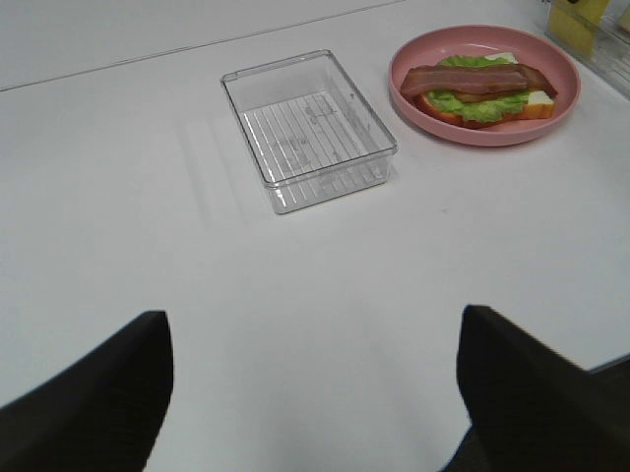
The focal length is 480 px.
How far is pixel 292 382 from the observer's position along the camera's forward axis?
365mm

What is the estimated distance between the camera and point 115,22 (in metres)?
0.741

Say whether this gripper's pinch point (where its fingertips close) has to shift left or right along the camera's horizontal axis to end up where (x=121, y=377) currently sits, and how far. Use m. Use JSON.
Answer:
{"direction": "left", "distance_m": 0.036}

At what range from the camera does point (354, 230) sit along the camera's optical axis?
0.457 meters

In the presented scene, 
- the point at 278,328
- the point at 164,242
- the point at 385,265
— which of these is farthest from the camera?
the point at 164,242

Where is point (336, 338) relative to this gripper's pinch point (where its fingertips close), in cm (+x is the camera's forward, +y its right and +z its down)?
(26.5, 1.8, 6.7)

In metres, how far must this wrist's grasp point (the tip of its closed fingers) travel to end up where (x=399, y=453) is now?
0.252

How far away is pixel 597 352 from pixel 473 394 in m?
0.318

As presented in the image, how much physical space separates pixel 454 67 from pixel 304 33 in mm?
242

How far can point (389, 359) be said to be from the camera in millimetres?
372

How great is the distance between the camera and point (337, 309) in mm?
403

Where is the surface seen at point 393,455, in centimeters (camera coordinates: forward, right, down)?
(32.8, 5.4, 16.2)

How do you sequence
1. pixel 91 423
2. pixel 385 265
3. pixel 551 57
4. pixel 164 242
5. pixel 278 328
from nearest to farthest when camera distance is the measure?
pixel 91 423, pixel 278 328, pixel 385 265, pixel 164 242, pixel 551 57

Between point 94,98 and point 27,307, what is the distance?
299 millimetres

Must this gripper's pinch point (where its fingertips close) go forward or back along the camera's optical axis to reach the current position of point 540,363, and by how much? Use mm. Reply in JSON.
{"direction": "back", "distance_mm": 32}

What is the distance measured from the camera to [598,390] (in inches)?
3.16

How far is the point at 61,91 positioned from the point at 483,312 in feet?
2.149

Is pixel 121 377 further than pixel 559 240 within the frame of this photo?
No

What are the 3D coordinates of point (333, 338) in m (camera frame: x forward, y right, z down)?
(0.385, 0.016, 0.099)

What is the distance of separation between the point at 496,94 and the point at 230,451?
0.435m

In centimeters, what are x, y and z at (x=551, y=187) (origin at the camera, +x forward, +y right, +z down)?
(48.0, 23.4, -2.7)

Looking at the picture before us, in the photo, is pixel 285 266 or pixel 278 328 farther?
pixel 285 266

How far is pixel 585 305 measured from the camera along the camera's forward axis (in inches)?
15.53

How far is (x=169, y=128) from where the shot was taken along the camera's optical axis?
56.9 cm

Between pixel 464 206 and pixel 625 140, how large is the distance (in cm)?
20.2

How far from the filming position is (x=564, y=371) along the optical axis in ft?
0.284

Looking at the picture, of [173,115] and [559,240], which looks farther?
[173,115]
